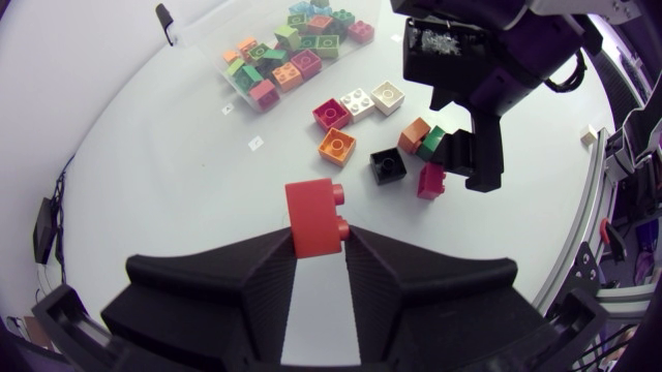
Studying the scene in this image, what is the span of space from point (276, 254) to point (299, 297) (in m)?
0.196

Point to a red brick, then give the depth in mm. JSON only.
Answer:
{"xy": [314, 216], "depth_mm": 91}

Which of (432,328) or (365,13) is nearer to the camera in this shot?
(432,328)

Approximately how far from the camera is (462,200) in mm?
236

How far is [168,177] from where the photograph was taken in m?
0.304

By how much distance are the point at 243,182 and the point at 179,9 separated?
0.265 metres

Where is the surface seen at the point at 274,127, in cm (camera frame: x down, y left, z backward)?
(-5.4, 6.2, -30.3)

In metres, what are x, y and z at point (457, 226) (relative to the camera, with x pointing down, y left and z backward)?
(0.066, -0.154, -0.227)

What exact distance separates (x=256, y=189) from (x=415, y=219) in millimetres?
189

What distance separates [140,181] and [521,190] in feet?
1.900

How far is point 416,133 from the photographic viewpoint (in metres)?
0.239

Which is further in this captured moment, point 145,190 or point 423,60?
point 145,190

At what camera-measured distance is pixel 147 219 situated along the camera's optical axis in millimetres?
286

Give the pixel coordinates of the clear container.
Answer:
[207, 47]

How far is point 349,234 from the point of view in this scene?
9.5 centimetres

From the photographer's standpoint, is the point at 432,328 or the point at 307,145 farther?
the point at 307,145

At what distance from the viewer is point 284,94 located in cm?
30.9

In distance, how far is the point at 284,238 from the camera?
81 millimetres

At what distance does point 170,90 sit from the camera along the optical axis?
374 mm
